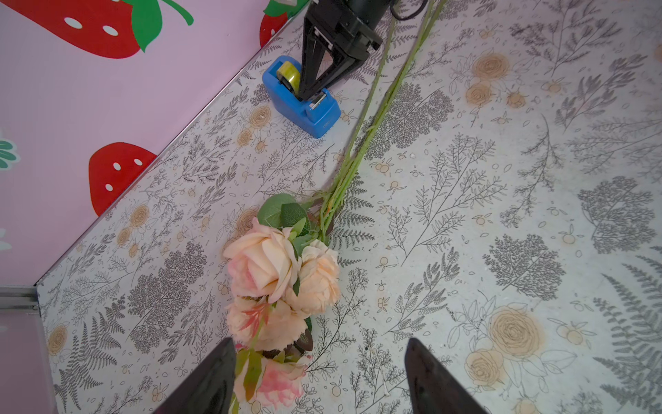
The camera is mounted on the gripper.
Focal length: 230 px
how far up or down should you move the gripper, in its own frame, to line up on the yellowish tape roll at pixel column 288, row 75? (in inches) 4.1 up
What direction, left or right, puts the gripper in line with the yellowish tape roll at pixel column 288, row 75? left
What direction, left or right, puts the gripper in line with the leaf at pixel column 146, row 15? left
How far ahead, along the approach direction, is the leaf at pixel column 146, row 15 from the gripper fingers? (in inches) 13.1
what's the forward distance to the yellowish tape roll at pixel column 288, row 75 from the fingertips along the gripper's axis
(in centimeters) 28.4
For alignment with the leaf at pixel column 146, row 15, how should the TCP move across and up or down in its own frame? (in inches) 9.4 left and 6.8 up
